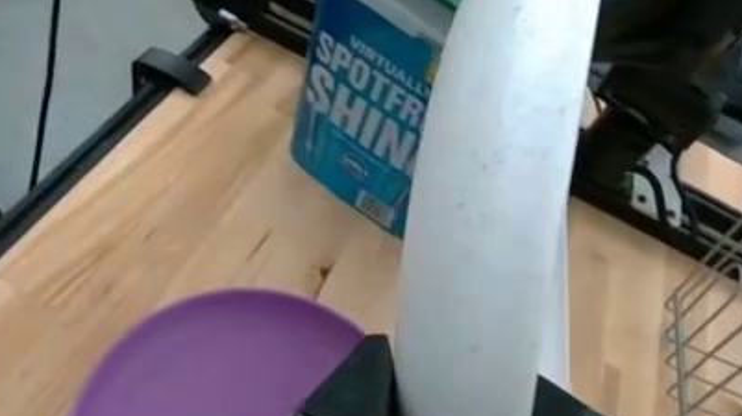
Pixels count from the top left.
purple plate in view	Yes.
